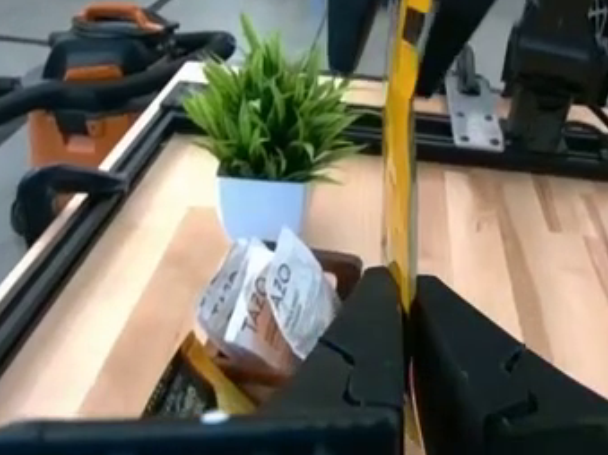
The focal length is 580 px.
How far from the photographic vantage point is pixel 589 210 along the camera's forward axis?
509 mm

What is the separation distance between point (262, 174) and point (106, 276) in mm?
134

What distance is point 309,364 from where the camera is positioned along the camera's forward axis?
0.234ft

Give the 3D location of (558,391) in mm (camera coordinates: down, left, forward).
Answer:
(18, -28, 63)

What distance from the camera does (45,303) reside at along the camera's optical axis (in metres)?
0.401

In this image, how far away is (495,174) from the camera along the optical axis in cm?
55.1

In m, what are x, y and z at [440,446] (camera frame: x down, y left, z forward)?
(0.030, -0.019, 0.080)

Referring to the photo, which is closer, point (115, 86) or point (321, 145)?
point (321, 145)

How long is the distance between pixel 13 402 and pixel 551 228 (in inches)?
16.26

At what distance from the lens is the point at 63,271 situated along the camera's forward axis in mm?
417

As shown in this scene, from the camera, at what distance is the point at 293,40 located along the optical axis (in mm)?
3000

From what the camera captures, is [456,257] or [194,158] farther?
[194,158]

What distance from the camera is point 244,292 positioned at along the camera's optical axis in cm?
31.4

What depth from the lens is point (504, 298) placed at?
419 mm

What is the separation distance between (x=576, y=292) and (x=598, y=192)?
158mm

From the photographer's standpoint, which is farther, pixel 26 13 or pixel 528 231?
pixel 26 13

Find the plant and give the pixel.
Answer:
[273,120]

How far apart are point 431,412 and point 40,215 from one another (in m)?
0.455
